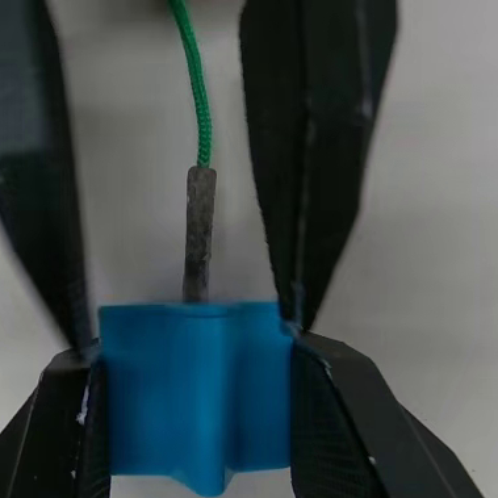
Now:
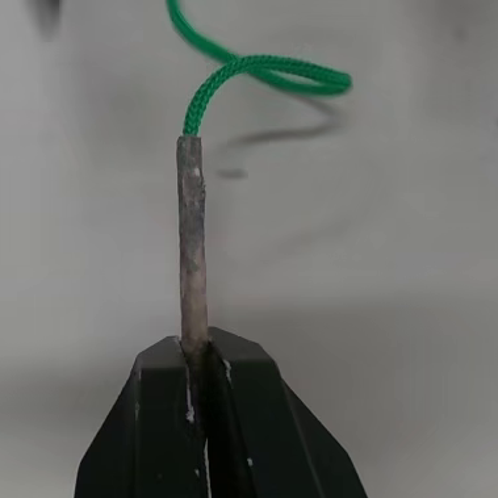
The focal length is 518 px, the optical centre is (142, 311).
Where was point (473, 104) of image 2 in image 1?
out of view
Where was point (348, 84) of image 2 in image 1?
out of view
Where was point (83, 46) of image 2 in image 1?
out of view
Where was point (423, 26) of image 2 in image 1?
out of view
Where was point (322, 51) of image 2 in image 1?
out of view
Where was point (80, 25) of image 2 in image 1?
out of view
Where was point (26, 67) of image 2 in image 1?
out of view
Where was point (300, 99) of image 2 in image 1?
out of view
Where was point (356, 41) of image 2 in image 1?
out of view
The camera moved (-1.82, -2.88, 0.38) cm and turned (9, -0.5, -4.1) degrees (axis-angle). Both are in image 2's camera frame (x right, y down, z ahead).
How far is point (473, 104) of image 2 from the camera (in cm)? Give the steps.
Match in image 1: out of view, so can't triangulate
Estimated depth ≈ 11.1 cm
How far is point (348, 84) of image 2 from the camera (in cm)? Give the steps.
Match in image 1: out of view, so can't triangulate
Estimated depth ≈ 11.4 cm
